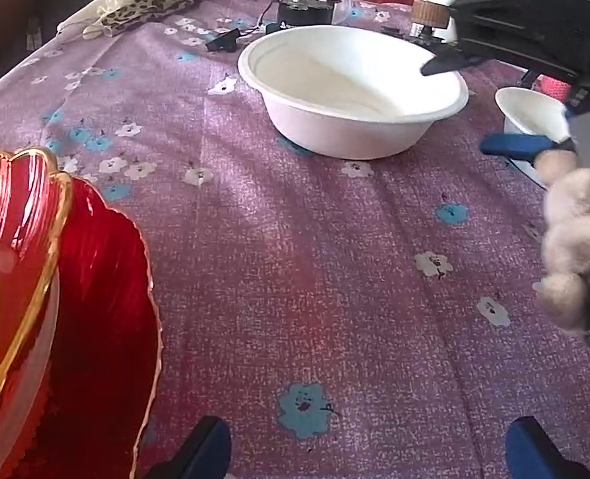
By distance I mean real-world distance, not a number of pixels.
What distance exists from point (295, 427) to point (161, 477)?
79 mm

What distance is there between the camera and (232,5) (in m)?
0.534

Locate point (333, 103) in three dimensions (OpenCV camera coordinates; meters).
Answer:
(0.026, -0.105, 0.298)

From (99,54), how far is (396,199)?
1.284 ft

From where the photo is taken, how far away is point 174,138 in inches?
10.70

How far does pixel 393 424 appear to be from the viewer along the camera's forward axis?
0.142 meters

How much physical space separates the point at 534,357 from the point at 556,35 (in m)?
0.154

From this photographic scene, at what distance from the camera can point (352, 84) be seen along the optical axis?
11.84 inches

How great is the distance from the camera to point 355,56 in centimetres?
29.4

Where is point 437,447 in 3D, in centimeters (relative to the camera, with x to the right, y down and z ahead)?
(5.4, 8.0, 13.5)

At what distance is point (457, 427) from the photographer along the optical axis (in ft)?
0.461

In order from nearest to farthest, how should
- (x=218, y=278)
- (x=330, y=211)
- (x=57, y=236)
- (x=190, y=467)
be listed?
(x=190, y=467) < (x=57, y=236) < (x=218, y=278) < (x=330, y=211)

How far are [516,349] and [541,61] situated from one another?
142mm

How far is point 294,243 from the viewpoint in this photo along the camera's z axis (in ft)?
0.676

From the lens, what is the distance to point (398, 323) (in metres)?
0.176

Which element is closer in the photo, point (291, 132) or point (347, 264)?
point (347, 264)

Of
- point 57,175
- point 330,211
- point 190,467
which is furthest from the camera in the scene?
point 330,211

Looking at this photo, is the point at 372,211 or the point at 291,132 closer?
the point at 372,211

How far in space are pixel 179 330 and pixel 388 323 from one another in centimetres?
9.3

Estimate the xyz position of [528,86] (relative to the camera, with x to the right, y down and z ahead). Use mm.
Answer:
(261, -194, 400)

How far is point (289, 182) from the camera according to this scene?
0.786 feet

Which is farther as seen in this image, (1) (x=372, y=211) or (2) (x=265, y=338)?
(1) (x=372, y=211)

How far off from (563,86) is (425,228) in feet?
1.152
